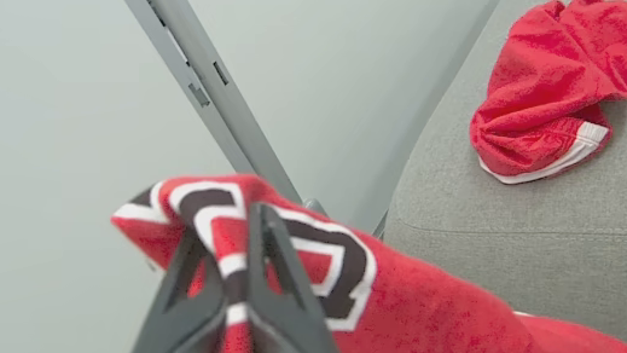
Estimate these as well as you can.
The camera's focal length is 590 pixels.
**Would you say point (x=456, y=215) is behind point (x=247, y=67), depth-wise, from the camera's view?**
no

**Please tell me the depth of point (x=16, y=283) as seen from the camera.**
Somewhere near 55.1 centimeters.

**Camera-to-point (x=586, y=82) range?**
Looks like 52.8 centimeters.

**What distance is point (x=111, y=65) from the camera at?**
About 64.9 centimeters from the camera.

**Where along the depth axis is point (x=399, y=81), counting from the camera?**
111.9 centimeters or so.

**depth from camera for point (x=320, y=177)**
Maybe 93.7 centimeters.

